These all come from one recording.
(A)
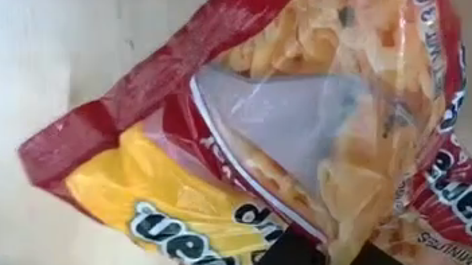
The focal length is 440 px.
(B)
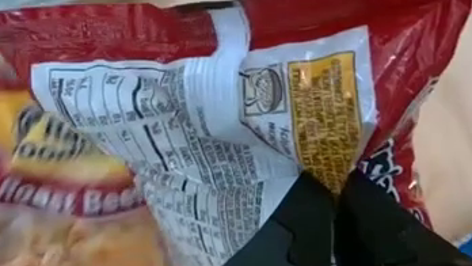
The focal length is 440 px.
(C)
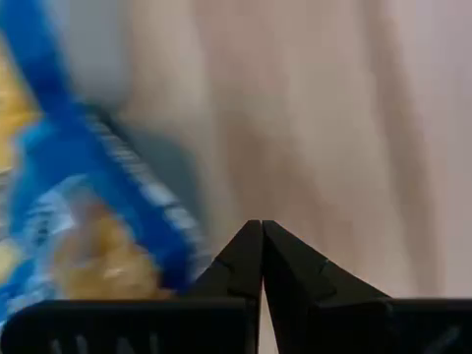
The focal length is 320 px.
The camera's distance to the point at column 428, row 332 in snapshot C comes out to 36 millimeters.
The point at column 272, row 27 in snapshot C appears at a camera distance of 195 millimeters.
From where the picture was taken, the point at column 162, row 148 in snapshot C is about 219 millimeters away.
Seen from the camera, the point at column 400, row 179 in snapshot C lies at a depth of 190 millimeters.
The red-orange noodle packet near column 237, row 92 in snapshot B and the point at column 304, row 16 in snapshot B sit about 21 millimeters from each other.
